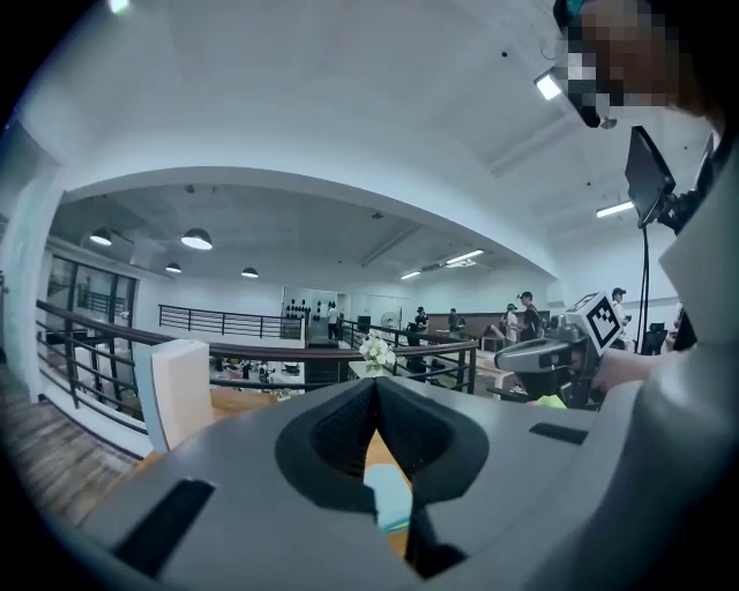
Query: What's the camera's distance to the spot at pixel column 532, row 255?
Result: The camera is 227 cm from the spot at pixel column 532, row 255.
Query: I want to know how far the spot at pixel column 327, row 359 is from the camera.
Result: It's 103 cm away.
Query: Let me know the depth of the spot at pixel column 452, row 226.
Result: I'd estimate 160 cm.
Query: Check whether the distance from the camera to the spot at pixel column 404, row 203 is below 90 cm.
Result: no
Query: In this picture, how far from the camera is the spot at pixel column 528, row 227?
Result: It's 237 cm away.
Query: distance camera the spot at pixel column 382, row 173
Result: 127 cm.
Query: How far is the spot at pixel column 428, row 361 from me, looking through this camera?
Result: It's roughly 243 cm from the lens.
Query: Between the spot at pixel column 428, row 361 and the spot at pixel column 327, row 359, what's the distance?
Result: Around 189 cm.
